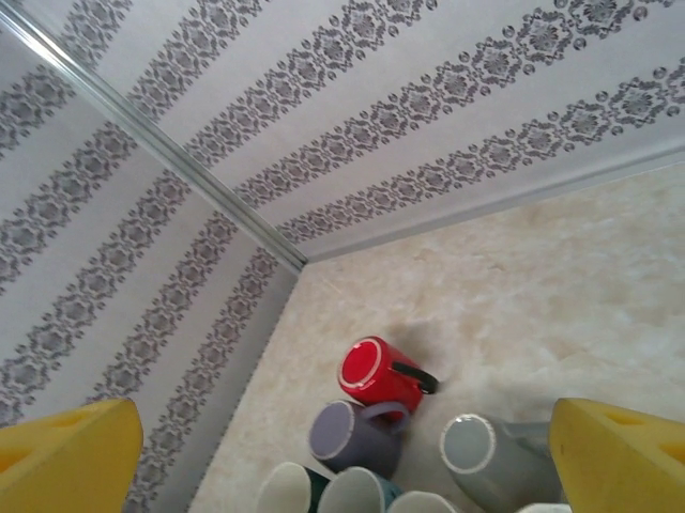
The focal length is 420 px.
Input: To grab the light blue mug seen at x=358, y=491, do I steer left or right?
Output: right
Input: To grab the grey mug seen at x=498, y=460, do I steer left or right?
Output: right
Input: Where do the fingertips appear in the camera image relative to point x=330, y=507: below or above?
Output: above
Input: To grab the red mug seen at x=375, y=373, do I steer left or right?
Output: right
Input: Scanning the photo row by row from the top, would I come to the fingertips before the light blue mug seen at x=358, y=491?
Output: yes
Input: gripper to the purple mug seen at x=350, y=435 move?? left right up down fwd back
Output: 0.4 inches right, 12.2 inches down and 10.7 inches forward
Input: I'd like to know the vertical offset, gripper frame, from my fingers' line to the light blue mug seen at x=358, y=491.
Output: 12.3 inches down
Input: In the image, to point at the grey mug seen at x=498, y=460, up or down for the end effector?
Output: down
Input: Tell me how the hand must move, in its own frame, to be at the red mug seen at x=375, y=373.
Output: 1.6 inches right, 10.7 inches down and 13.0 inches forward
